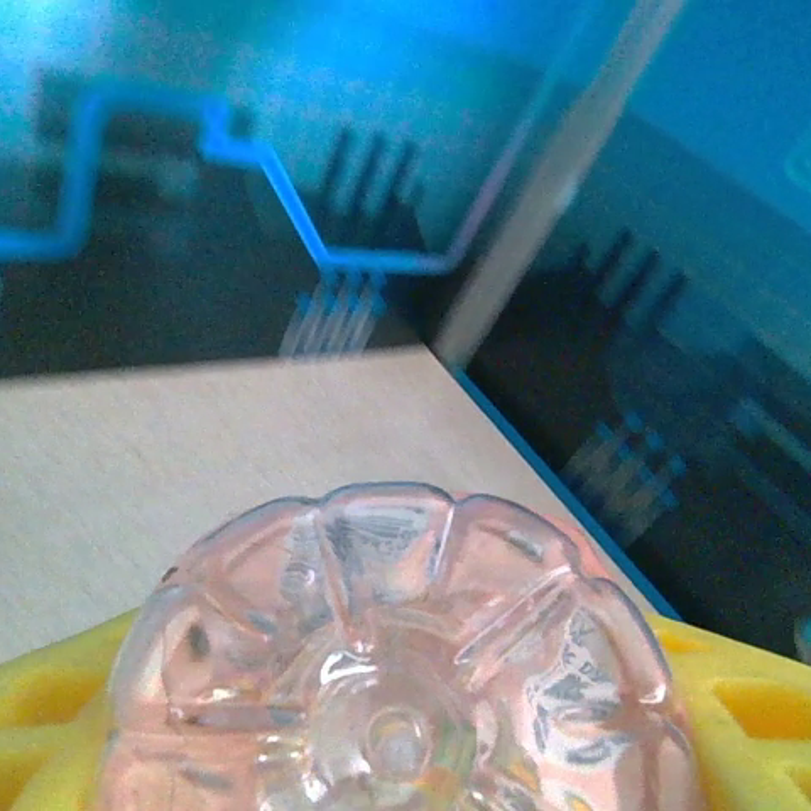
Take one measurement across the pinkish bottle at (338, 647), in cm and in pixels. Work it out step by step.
True size: about 5.9 cm
Opposite edges: (124, 647), (656, 647)
Size in pixels = 656 - 124 = 532 px
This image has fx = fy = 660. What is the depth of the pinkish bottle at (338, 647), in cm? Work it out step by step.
Distance from the camera = focal length * true size / size in pixels = 660 * 5.9 / 532 = 7.3 cm
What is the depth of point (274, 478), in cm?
66.0
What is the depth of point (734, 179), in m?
0.685
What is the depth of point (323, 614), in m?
0.071
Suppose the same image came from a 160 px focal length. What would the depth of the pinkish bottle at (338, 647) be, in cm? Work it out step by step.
Distance from the camera = focal length * true size / size in pixels = 160 * 5.9 / 532 = 1.8 cm
